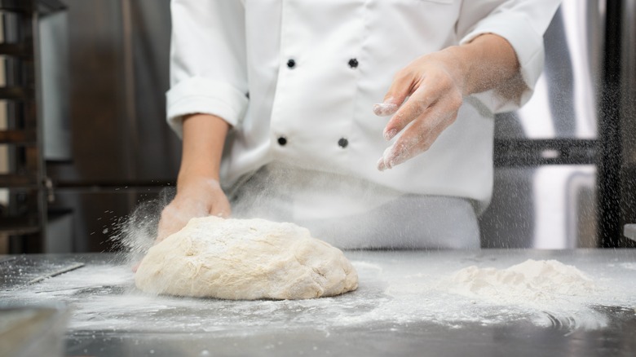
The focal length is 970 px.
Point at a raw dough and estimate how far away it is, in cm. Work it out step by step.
Pixel: (245, 262)
Opposite edges: (143, 259), (351, 266)
Size in pixels = sqrt((351 - 143)^2 + (266 - 259)^2) = 208 px
Actual size ≈ 28.9 cm
Distance from the camera = focal length * actual size / size in pixels = 970 * 28.9 / 208 = 134.8 cm
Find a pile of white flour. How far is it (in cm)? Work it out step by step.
Pixel: (523, 282)
Opposite edges: (448, 287), (593, 282)
Size in pixels = sqrt((593 - 448)^2 + (287 - 282)^2) = 145 px
Actual size ≈ 20.1 cm
Distance from the camera = focal length * actual size / size in pixels = 970 * 20.1 / 145 = 134.5 cm
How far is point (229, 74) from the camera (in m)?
1.85
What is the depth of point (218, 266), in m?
1.32
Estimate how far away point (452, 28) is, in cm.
175.8
